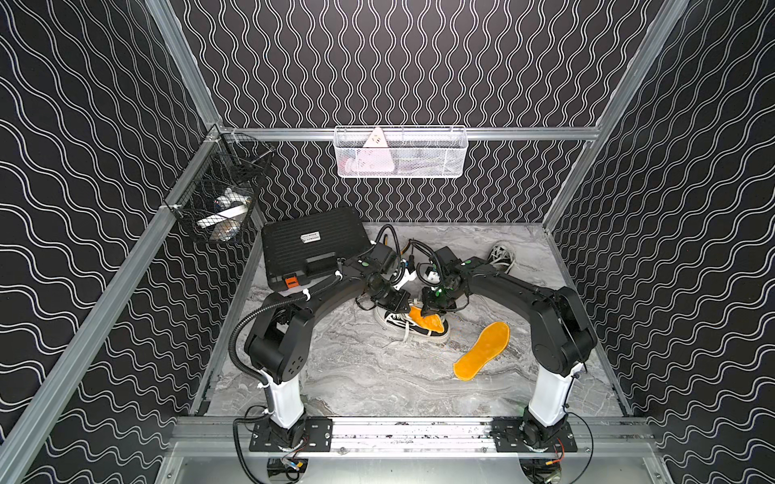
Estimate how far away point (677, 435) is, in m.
0.689
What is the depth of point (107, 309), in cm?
54.5
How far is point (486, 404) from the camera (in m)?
0.810
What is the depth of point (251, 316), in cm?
45.6
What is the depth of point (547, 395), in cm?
60.0
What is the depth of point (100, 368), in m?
0.569
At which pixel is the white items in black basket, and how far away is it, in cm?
(225, 225), 83.9 cm
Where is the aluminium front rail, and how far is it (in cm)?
(202, 438), 76.2 cm
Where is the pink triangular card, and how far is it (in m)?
(368, 161), 0.896 m
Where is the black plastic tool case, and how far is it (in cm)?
(295, 250), 105.7 cm
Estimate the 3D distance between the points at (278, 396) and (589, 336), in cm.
56.6
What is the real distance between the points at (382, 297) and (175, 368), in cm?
56.1
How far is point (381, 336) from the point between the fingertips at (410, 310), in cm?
13.5
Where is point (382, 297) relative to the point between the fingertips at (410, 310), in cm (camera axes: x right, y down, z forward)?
-7.9, -5.2, -10.2
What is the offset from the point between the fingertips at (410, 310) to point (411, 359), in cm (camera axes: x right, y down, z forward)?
0.5, 14.4, 0.9
